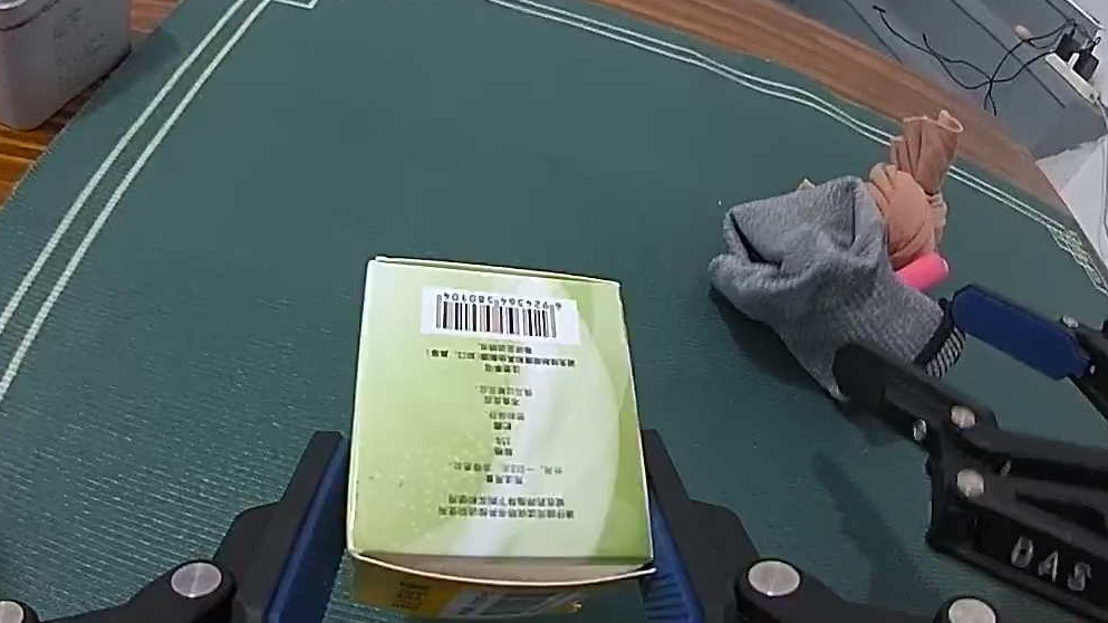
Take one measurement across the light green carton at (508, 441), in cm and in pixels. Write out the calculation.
True size ≈ 4.3 cm
Edges: (353, 433), (639, 449)
Size in pixels = √((639 − 353)² + (449 − 433)²) = 286 px
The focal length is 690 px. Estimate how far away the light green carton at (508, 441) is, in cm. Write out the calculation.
Depth = focal length × true size ÷ size in pixels = 690 × 4.3 ÷ 286 = 10.4 cm
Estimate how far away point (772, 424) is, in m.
0.228
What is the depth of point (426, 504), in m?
0.091
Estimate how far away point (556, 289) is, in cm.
11.7
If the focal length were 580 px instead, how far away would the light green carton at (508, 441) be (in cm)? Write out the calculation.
Depth = focal length × true size ÷ size in pixels = 580 × 4.3 ÷ 286 = 8.7 cm
